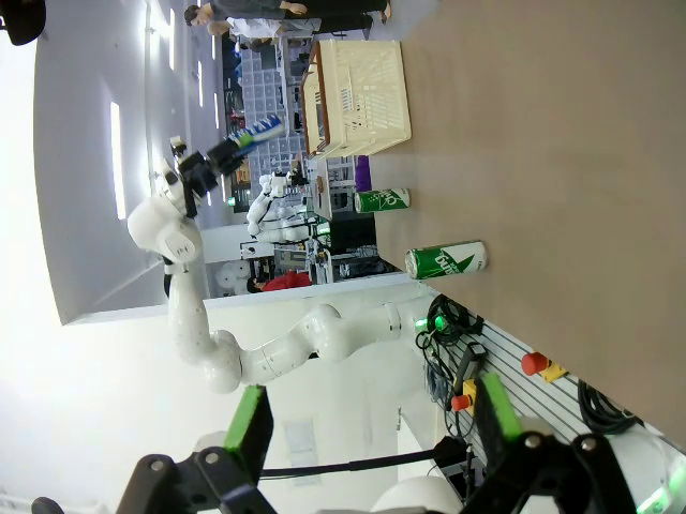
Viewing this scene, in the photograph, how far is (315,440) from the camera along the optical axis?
2.239 meters

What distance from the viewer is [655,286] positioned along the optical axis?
0.981ft

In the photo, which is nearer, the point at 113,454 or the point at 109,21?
the point at 113,454

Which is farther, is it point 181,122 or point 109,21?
point 181,122

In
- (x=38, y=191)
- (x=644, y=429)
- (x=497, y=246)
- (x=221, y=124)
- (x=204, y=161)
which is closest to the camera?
(x=644, y=429)

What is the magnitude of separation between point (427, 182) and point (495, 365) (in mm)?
461

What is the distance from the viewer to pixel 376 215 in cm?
125.9

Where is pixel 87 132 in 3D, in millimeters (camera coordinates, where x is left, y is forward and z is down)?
(1988, 2419, -1028)

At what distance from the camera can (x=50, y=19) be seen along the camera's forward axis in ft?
5.719

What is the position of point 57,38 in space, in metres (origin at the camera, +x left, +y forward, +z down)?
(2.055, 1.868, -1.628)

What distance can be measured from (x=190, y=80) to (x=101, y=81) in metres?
2.938

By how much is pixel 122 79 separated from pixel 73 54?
91.0cm

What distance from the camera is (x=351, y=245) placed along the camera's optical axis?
3.681 metres

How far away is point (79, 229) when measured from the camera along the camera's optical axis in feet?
7.502

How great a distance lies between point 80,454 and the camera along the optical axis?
6.381ft

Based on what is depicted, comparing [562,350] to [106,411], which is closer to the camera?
[562,350]

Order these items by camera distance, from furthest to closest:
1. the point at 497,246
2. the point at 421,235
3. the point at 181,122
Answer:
the point at 181,122
the point at 421,235
the point at 497,246

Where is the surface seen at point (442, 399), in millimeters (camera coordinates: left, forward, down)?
(-313, 1156, 431)

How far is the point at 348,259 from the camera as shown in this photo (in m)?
4.351

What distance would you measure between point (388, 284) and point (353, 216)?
57.88 inches

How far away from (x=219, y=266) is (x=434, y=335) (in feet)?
15.780

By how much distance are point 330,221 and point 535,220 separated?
3083 millimetres

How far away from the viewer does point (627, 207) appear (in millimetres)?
325
